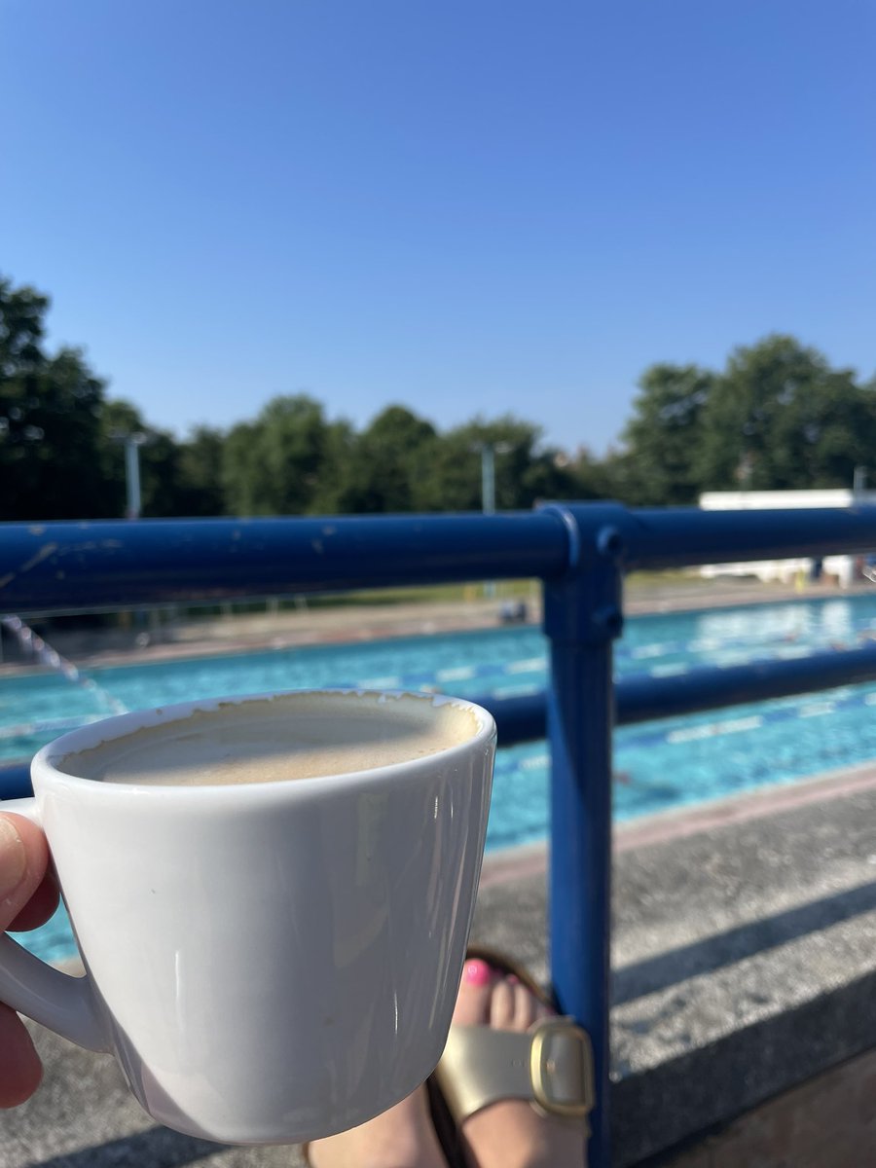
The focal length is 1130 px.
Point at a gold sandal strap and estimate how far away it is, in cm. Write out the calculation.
Position in the image: (519, 1068)
Edges: (436, 1070), (592, 1067)
Size in the image = √((592 - 436)² + (1070 - 1067)²) = 156 px
Physical size ≈ 7.9 cm
Distance from the camera = focal length · physical size / size in the image = 1130 · 7.9 / 156 = 57.2 cm
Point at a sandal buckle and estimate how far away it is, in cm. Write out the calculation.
Position in the image: (562, 1068)
Edges: (554, 1017), (570, 1117)
Size in the image = √((570 - 554)² + (1117 - 1017)²) = 101 px
Physical size ≈ 5.2 cm
Distance from the camera = focal length · physical size / size in the image = 1130 · 5.2 / 101 = 58.2 cm
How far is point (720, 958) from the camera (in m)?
0.765
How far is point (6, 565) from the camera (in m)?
0.449
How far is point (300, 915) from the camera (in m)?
0.321
